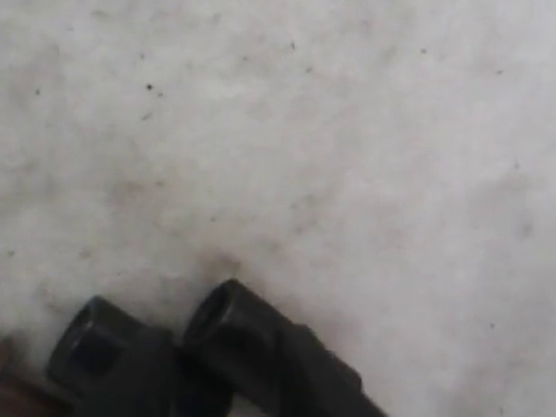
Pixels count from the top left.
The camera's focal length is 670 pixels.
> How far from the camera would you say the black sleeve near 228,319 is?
12.4 cm
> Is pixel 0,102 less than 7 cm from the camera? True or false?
false
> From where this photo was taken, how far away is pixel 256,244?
13.9 cm
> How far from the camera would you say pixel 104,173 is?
13.0 cm
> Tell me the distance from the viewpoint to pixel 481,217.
14.8 cm
